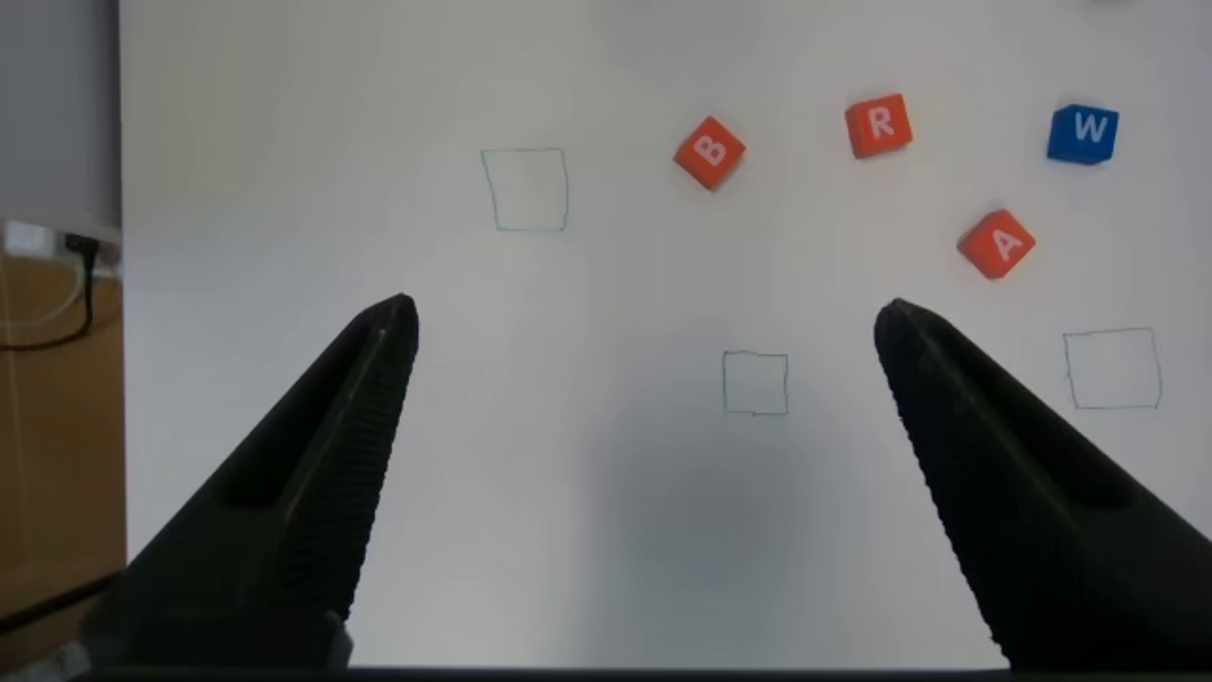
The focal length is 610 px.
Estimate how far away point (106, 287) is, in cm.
108.5
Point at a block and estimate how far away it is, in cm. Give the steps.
Pixel: (709, 152)
Edge pixels: (692, 173), (728, 133)
Apparent size = √((728 − 692)² + (173 − 133)²) = 54 px
True size ≈ 3.1 cm
Depth = focal length × true size ÷ apparent size = 610 × 3.1 ÷ 54 = 35.0 cm
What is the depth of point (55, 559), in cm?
107.5
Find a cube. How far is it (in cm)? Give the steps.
Pixel: (995, 245)
Edge pixels: (975, 265), (1018, 222)
Apparent size = √((1018 − 975)² + (265 − 222)²) = 61 px
True size ≈ 3.4 cm
Depth = focal length × true size ÷ apparent size = 610 × 3.4 ÷ 61 = 34.0 cm
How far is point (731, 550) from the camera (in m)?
0.373
